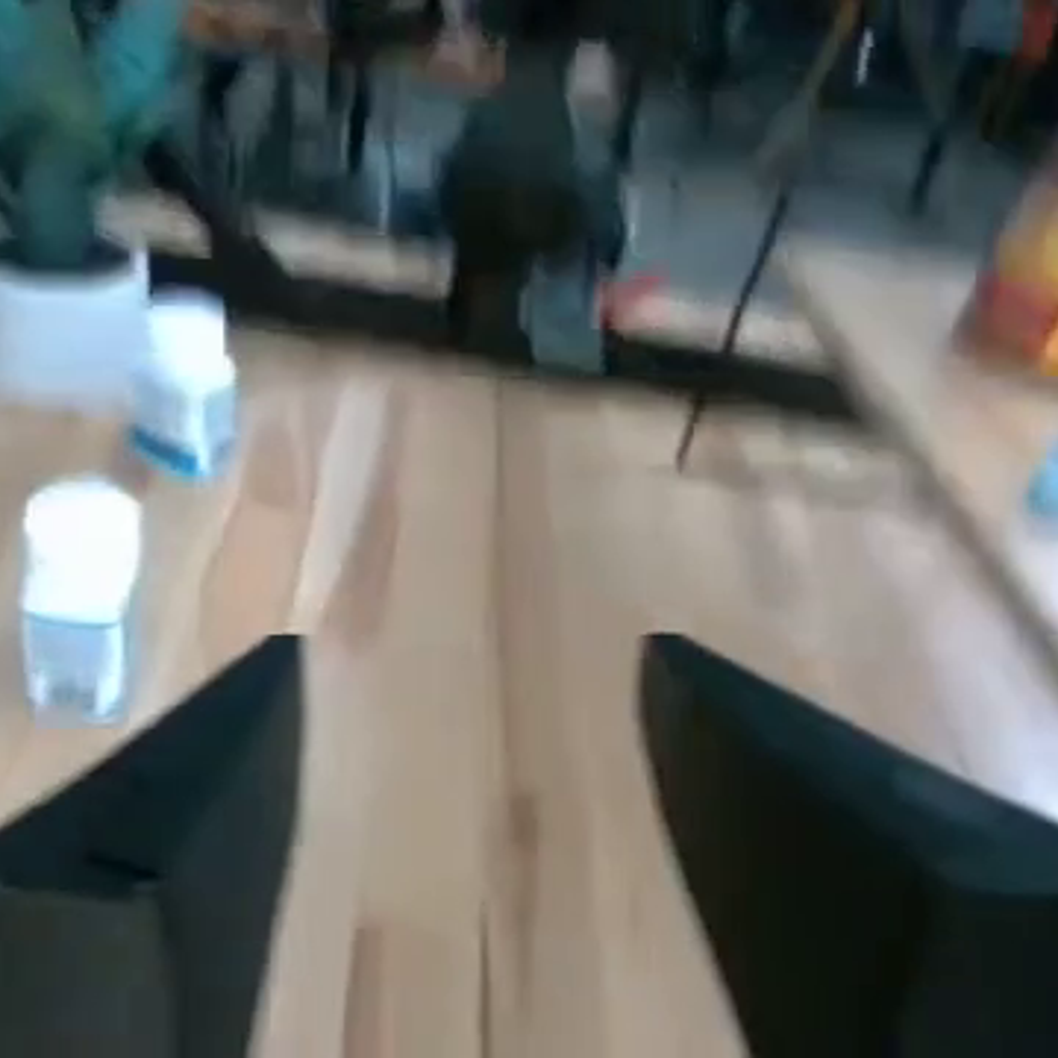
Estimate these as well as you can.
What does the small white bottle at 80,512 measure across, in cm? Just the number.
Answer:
3.6
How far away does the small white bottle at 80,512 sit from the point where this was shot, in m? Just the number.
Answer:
0.344
